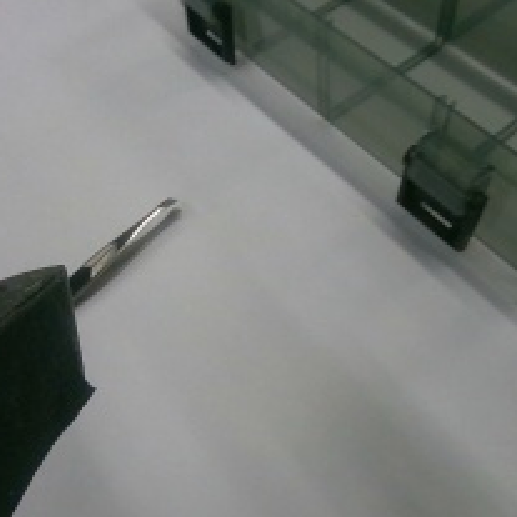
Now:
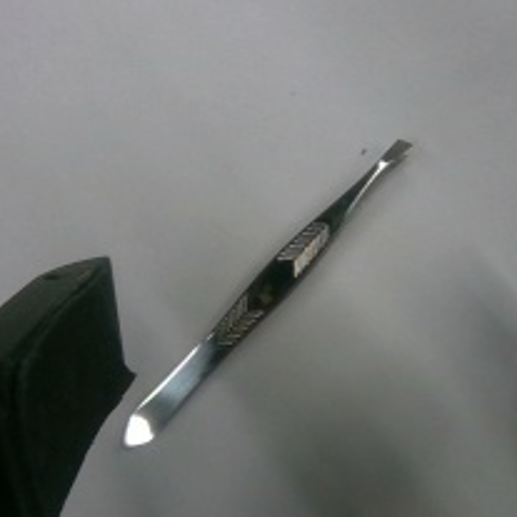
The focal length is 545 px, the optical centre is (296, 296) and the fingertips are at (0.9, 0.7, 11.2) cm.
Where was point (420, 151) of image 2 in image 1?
[189, 208]
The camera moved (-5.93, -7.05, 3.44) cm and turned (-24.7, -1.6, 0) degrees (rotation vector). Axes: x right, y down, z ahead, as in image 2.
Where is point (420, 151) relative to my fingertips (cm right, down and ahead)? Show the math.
Match in image 1: (189, 208)
Lens distortion: small
With the camera's turn undone = (189, 208) rotated by (24.7, 1.6, 0) degrees = (186, -68)
Disparity in x = 186 - 420 = -234 px
Pixels from centre = 186 - 296 = -110 px
Depth = (focal length × move right - pixels from centre × move ahead) / disparity = (545 × (-5.93) - (-110) × 3.44) / (-234) = (-3231.85 - (-378.4)) / (-234) = -2853.45 / (-234) = 12.2 cm
Right of the camera = (x - centre x) × depth / focal length = (420 - 296) × 12.2 / 545 = 2.8 cm
Down from the camera = (y - centre y) × depth / focal length = (151 - 296) × 12.2 / 545 = -3.2 cm
Offset = (right, down, depth) - fingertips = (2.8, -3.2, 12.2) - (0.9, 0.7, 11.2) = (1.9, -3.9, 1.0) cm
Between the fingers? no
